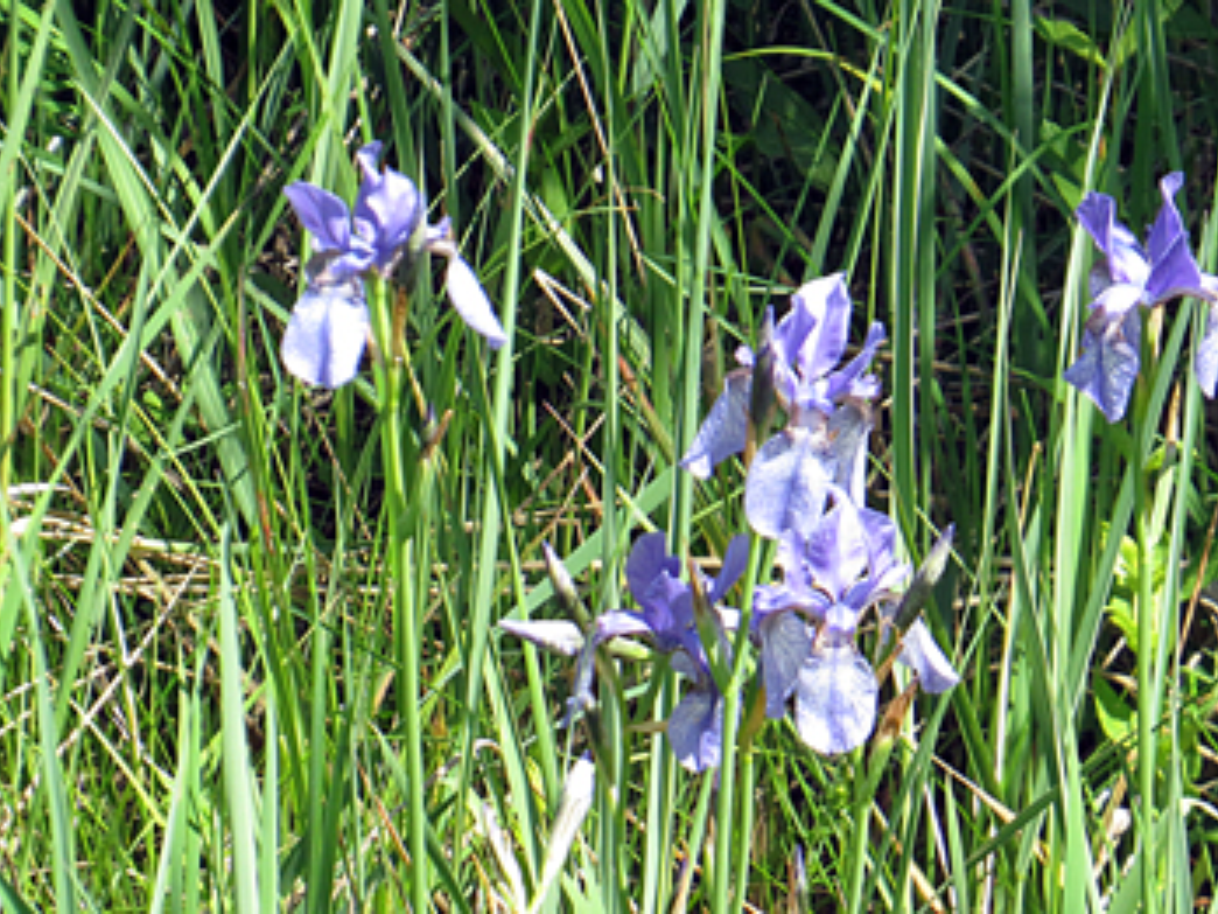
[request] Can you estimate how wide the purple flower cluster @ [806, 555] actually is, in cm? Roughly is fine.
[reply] 12 cm
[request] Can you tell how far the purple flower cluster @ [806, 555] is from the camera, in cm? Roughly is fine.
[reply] 65 cm
